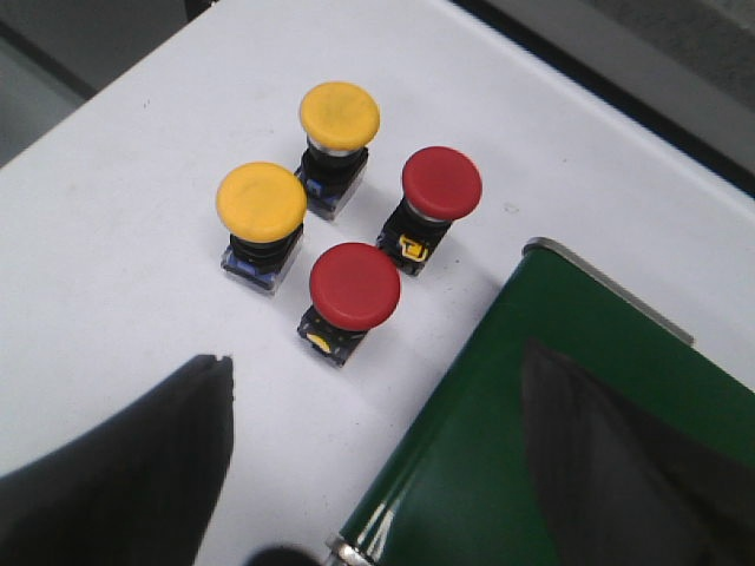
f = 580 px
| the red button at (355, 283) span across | 0.037 meters |
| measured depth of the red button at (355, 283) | 0.238 meters |
